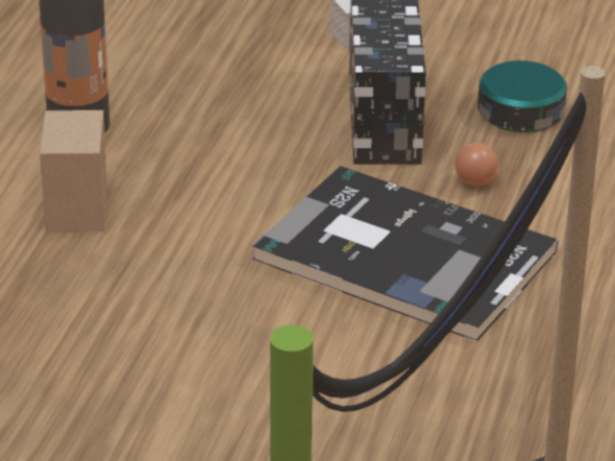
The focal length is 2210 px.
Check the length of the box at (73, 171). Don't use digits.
eleven centimetres
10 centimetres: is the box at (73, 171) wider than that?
no
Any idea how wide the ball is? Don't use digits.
four centimetres
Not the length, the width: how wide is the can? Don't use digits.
eight centimetres
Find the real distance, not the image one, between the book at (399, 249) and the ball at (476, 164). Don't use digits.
thirteen centimetres
